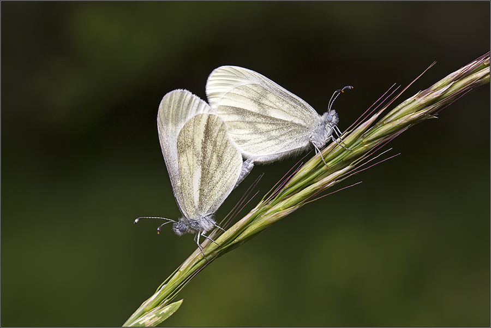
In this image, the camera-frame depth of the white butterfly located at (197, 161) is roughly 3.1 inches.
